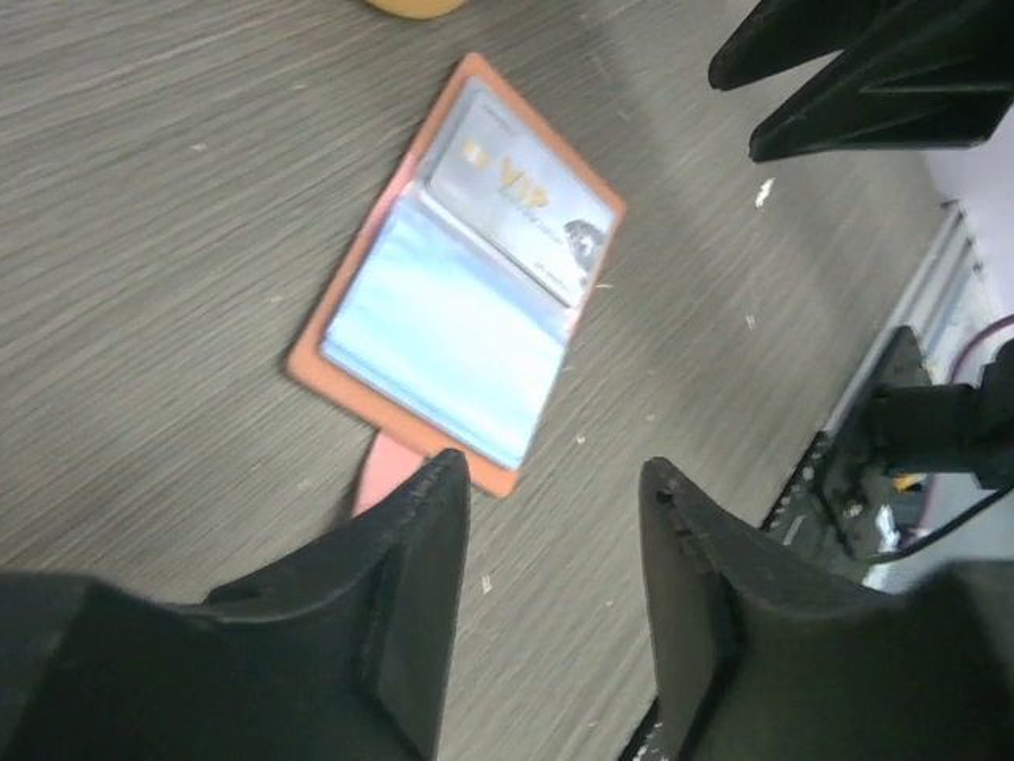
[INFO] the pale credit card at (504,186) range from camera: 0.286 m.
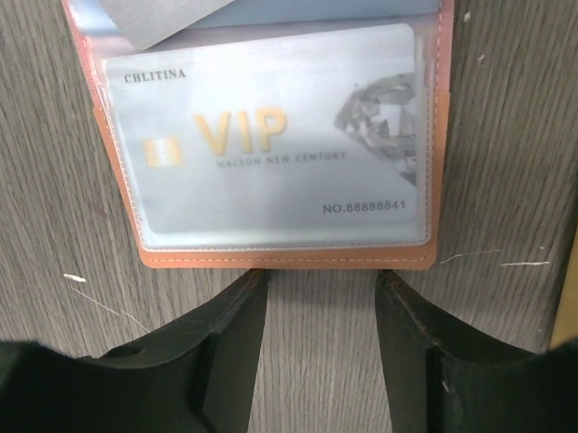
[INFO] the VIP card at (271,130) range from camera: 0.115 m.
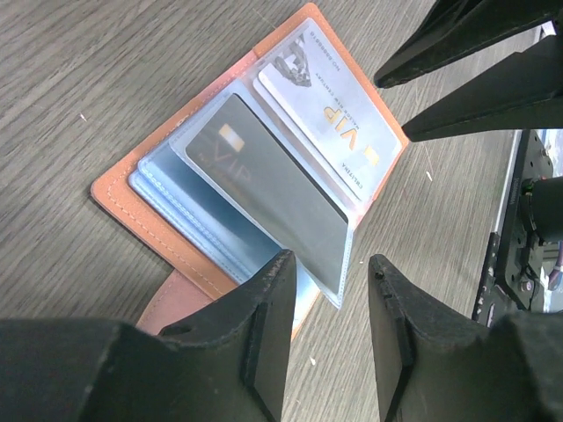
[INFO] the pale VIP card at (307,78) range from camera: 0.198 m.
